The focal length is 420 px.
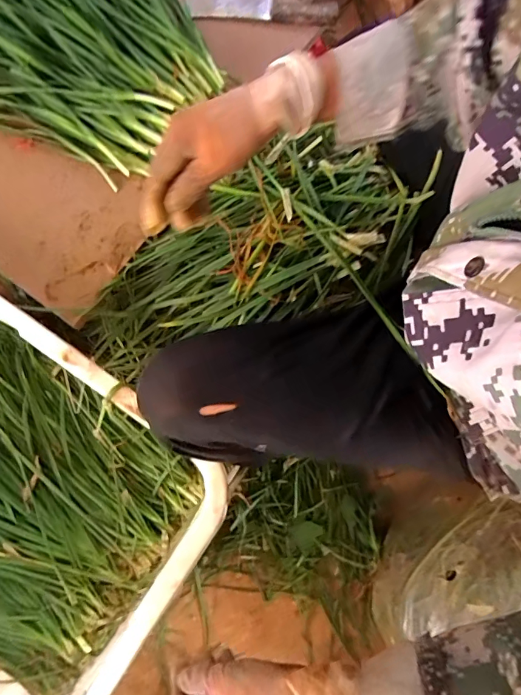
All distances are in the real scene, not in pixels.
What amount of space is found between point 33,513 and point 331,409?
19.92 inches

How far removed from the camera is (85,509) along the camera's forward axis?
61.2 cm

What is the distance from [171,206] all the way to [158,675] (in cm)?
79.4

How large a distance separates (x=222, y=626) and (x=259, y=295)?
61.8cm

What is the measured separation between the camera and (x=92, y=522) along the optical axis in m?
0.61

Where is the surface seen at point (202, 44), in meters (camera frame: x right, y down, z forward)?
(-0.087, -0.454, 0.626)

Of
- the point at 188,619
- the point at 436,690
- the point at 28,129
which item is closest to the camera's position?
the point at 436,690

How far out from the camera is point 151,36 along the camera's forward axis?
1.964ft

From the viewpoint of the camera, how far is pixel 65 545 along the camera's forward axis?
60.3 centimetres

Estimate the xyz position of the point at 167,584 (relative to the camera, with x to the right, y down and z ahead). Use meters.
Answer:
(-0.097, 0.247, 0.434)

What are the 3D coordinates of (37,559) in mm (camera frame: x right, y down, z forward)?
(-321, 304, 593)

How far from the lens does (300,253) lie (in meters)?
0.52

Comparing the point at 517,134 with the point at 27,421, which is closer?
the point at 517,134

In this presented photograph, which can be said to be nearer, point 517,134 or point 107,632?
point 517,134

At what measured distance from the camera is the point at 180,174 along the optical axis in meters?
0.36

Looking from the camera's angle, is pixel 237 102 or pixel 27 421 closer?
pixel 237 102

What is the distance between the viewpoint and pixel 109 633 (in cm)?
61.5

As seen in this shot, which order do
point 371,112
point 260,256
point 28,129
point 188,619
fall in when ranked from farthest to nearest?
point 188,619, point 28,129, point 260,256, point 371,112

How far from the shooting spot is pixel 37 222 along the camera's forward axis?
1.868ft

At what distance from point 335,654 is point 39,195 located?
0.89 meters

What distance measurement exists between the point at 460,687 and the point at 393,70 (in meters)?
0.49

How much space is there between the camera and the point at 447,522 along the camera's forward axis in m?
0.67

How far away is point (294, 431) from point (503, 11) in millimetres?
377
